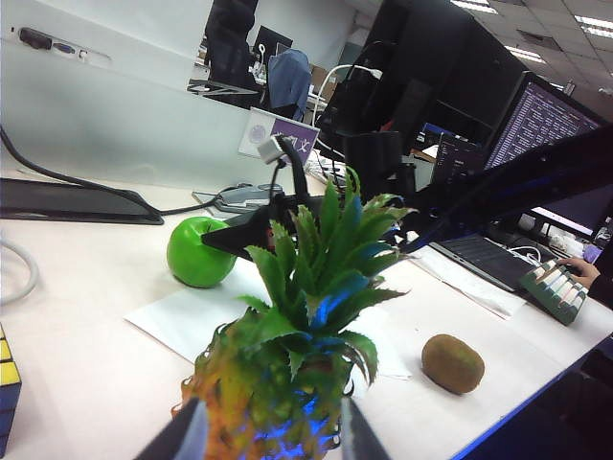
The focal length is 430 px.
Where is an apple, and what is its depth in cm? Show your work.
Position in the image: (201, 265)
Opposite edges: (201, 217), (201, 287)
Size in pixels = 287 - 217 = 70 px
Real size: about 8.0 cm
Distance = focal length * real size / size in pixels = 430 * 8.0 / 70 = 49.1 cm
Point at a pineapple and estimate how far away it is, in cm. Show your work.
Position in the image: (271, 376)
Opposite edges: (242, 298), (377, 363)
Size in pixels = sqrt((377 - 242)^2 + (363 - 298)^2) = 150 px
Real size: about 8.5 cm
Distance = focal length * real size / size in pixels = 430 * 8.5 / 150 = 24.4 cm
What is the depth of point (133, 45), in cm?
74.0
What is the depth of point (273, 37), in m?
4.575
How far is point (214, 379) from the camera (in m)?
0.246
